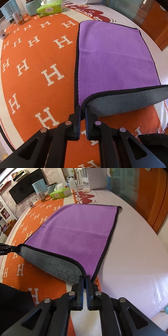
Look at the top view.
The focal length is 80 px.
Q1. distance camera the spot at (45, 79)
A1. Roughly 17.8 centimetres.

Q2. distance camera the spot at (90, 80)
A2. Roughly 17.4 centimetres.

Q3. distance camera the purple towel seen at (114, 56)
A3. Roughly 19.4 centimetres.

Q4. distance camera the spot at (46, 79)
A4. Roughly 17.8 centimetres.

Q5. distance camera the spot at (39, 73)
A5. Roughly 18.2 centimetres.

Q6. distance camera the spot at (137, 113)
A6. Roughly 16.2 centimetres.

